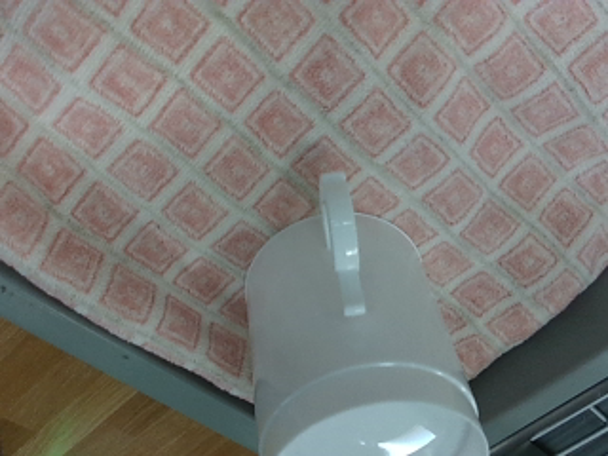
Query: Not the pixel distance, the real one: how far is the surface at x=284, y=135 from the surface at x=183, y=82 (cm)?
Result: about 3.6 centimeters
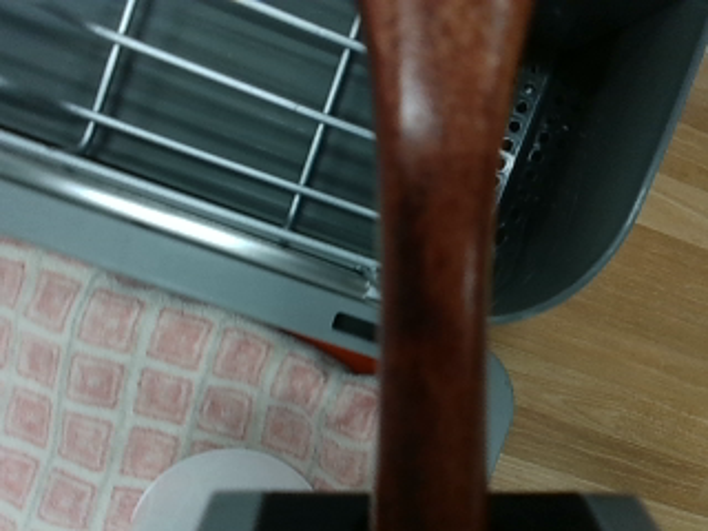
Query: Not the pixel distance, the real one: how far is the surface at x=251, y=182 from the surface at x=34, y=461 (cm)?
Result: about 13.2 centimeters
